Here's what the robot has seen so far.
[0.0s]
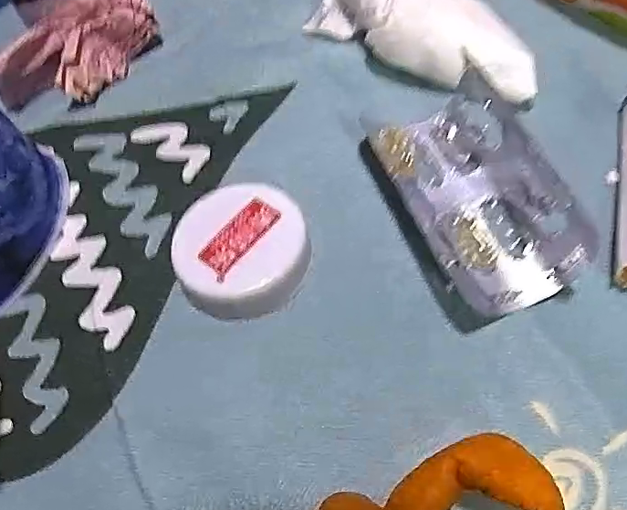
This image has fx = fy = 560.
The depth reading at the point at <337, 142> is 17.9 cm.
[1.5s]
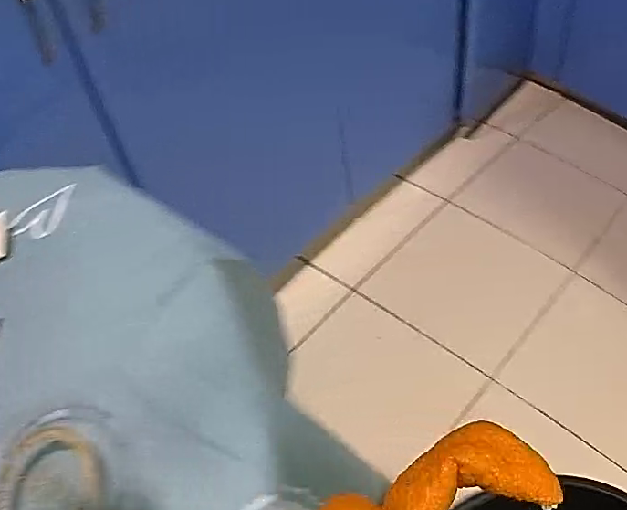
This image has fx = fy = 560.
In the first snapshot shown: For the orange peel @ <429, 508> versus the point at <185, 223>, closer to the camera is the orange peel @ <429, 508>.
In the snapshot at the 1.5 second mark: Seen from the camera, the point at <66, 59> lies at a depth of 53.1 cm.
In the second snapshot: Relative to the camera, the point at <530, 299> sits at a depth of 96.4 cm.
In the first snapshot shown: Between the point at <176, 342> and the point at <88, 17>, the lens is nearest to the point at <176, 342>.
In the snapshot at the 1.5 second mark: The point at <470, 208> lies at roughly 113.0 cm from the camera.
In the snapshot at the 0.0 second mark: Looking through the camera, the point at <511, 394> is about 13.1 cm away.
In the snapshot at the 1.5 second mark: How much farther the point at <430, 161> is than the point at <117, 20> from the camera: 68.6 cm.
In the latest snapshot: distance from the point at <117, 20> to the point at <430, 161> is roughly 83.3 cm
